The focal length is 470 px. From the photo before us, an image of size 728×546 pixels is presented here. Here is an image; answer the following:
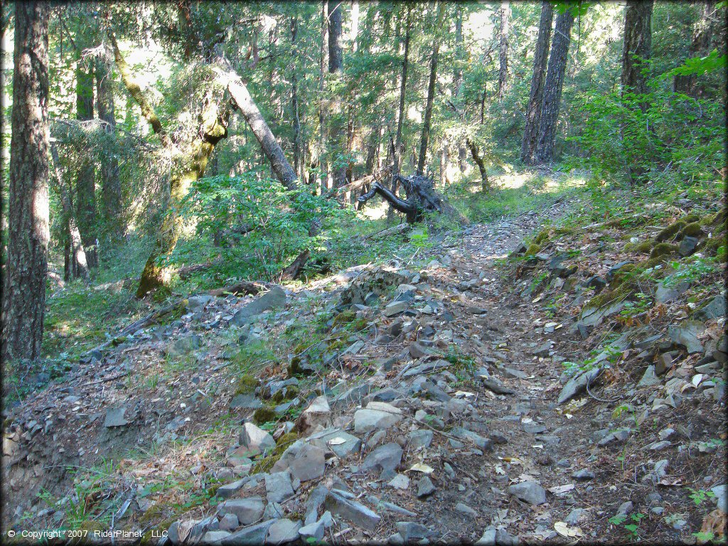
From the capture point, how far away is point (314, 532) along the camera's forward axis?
246 centimetres

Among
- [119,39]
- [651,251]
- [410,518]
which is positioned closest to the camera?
[410,518]

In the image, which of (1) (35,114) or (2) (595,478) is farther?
(1) (35,114)

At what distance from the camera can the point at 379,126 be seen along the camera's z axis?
16.4 meters

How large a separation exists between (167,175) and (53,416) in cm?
701

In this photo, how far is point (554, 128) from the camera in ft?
54.3

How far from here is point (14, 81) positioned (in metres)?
7.49

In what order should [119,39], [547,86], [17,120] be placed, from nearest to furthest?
1. [17,120]
2. [119,39]
3. [547,86]

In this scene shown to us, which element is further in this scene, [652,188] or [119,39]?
[119,39]

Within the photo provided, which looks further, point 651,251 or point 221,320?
point 221,320

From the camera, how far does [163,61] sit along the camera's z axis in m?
14.0

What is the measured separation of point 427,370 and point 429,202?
7.94 m

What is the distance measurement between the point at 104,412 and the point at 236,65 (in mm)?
12660

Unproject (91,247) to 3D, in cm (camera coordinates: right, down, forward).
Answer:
(-1018, -94, 1748)

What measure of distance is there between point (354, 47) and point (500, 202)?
55.5ft

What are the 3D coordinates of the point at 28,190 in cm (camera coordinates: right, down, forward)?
(-542, -134, 757)

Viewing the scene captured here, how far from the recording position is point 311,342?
218 inches

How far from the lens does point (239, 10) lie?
1114cm

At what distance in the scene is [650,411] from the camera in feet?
10.1

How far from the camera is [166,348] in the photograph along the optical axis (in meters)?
6.93

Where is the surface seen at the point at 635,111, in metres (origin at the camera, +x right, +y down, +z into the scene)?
(4.01, -2.38, 6.92)

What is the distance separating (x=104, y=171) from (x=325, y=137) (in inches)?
340

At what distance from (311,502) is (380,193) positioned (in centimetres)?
914
